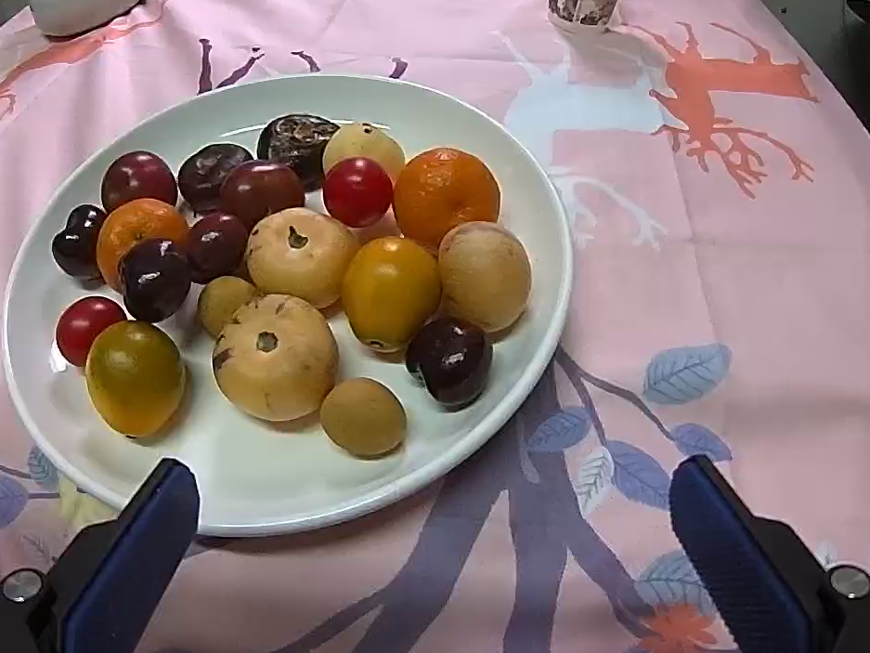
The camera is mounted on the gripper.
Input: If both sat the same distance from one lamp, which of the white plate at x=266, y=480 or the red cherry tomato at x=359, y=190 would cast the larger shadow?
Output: The white plate.
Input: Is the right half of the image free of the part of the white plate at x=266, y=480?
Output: Yes.
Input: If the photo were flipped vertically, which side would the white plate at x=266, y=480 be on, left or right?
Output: Left.
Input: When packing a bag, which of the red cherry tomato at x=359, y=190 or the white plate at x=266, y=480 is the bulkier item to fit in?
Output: The white plate.
